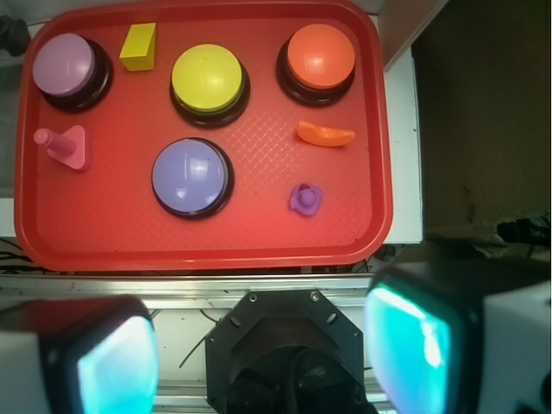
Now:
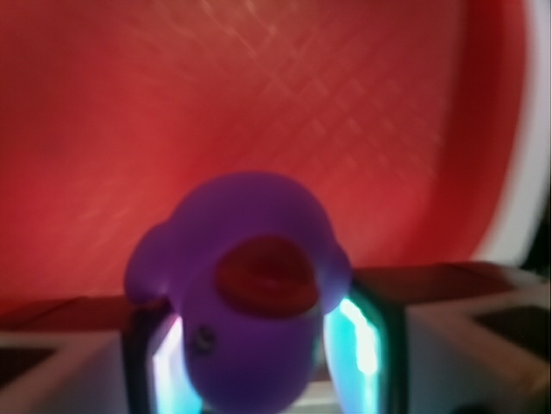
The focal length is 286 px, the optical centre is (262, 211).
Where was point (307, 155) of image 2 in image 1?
[329, 197]
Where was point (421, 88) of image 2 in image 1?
[362, 176]
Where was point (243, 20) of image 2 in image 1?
[309, 159]
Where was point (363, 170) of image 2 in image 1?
[347, 202]
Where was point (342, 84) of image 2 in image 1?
[338, 176]
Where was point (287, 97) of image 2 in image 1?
[322, 179]
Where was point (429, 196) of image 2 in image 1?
[373, 212]
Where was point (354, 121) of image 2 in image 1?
[342, 186]
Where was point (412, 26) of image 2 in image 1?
[357, 159]
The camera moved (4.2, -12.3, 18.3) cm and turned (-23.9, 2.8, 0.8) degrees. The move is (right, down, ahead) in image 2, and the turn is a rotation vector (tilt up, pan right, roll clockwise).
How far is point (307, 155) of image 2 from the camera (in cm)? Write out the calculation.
Same point in image 1: (329, 197)
Lens distortion: small
With the camera's turn undone = (329, 197) rotated by (23.9, -2.8, -0.8) degrees = (320, 67)
Shift in y = 67 - 155 = -88 px
Pixels from centre = 67 - 211 = -144 px
Depth = (focal length × move down - pixels from centre × move ahead) / shift = (286 × (-12.3) - (-144) × 18.3) / (-88) = (-3517.8 - (-2635.2)) / (-88) = -882.6 / (-88) = 10.0 cm
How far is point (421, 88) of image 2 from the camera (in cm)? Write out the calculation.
Same point in image 1: (362, 176)
Lens distortion: too large to triangulate
Estimated depth ≈ 9.3 cm
